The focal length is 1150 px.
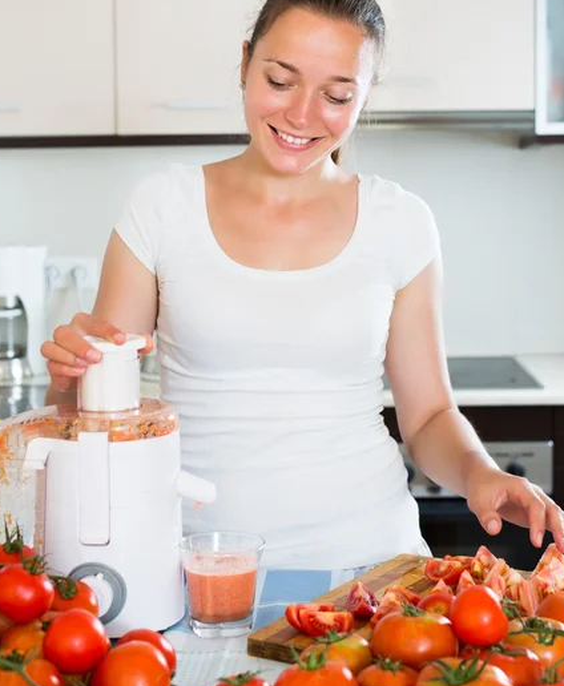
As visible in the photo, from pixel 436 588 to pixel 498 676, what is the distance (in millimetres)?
256

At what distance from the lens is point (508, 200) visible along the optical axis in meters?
3.05

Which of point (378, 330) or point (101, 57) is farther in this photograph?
point (101, 57)

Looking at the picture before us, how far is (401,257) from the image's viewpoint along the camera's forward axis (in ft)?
5.03

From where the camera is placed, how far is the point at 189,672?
40.3 inches

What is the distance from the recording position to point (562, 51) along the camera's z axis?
2.71 metres

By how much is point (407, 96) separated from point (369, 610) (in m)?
1.83

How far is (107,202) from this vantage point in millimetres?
3025

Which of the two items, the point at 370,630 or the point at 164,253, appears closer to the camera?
the point at 370,630

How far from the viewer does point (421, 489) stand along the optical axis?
258cm

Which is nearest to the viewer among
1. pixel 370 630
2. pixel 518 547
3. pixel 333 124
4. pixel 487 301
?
pixel 370 630

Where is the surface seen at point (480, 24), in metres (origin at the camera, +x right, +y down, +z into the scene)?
(0.46, -0.74, 2.68)

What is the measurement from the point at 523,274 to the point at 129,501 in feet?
7.17

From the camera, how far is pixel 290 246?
1530mm

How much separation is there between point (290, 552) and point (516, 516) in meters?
0.35

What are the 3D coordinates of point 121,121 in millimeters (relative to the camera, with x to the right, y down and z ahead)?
(-377, -520, 2707)

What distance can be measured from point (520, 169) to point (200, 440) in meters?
1.81

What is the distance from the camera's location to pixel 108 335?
3.66 feet

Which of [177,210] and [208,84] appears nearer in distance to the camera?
[177,210]

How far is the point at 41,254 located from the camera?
2.91 metres

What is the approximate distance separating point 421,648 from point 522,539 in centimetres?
176

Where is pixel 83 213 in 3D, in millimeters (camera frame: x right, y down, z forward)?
(-523, -341, 3029)

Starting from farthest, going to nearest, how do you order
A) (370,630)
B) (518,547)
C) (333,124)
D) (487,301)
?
(487,301) → (518,547) → (333,124) → (370,630)
